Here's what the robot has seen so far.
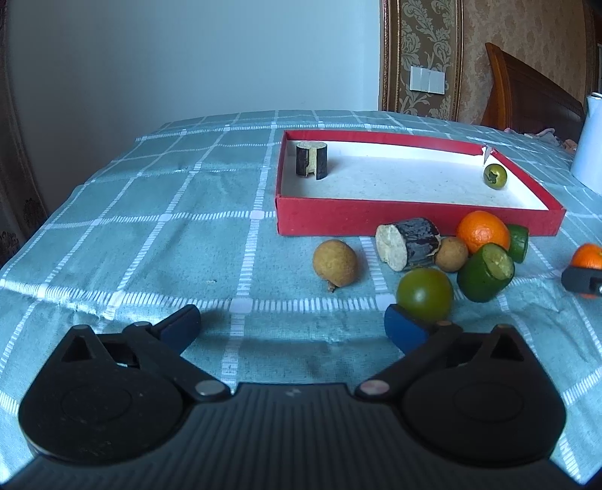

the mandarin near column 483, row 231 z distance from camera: 6 in.
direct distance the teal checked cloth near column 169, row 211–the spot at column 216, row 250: 3 in.
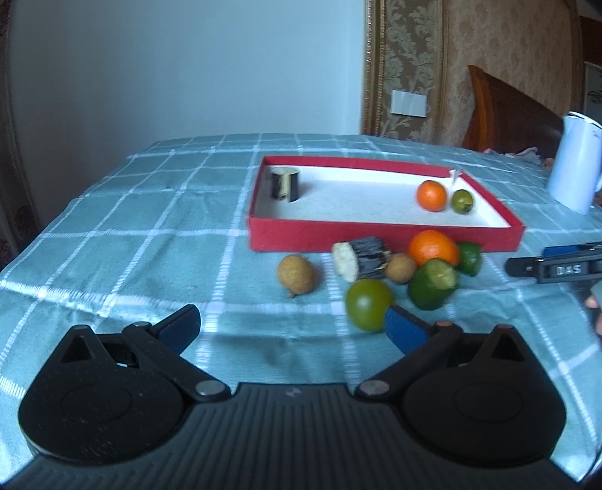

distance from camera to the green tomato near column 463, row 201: 12 in.
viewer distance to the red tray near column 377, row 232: 9 in.
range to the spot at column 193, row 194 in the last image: 14 in.
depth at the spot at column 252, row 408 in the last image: 2 in.
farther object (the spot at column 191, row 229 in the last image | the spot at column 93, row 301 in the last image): The spot at column 191, row 229 in the last image.
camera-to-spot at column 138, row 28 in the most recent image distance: 22 in.
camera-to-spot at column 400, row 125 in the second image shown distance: 36 in.
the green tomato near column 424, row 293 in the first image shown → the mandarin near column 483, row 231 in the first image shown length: 3 in.
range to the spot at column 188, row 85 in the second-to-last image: 27 in.
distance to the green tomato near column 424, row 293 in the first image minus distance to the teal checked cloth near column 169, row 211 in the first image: -5 in.
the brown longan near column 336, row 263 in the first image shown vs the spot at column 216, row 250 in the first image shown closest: The brown longan near column 336, row 263 in the first image shown.
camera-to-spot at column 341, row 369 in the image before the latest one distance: 5 in.
